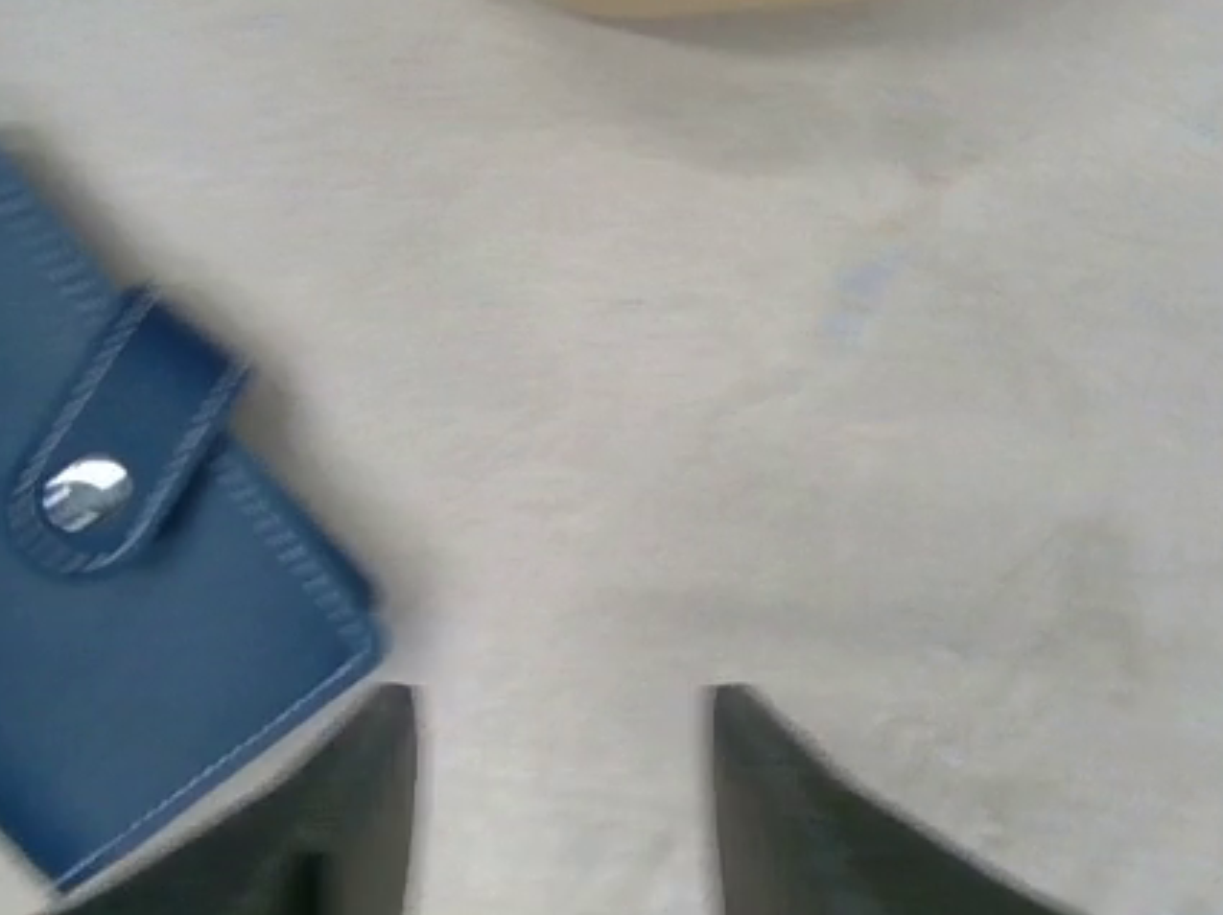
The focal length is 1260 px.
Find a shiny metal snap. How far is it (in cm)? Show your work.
Pixel: (90, 487)
Edges: (46, 517), (122, 466)
Apparent size = √((122 − 46)² + (517 − 466)²) = 92 px
Actual size ≈ 1.4 cm
Depth = focal length × actual size ÷ apparent size = 1260 × 1.4 ÷ 92 = 19.2 cm
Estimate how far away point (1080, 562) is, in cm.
21.3
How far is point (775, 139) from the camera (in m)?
0.195
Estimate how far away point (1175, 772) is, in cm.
22.4
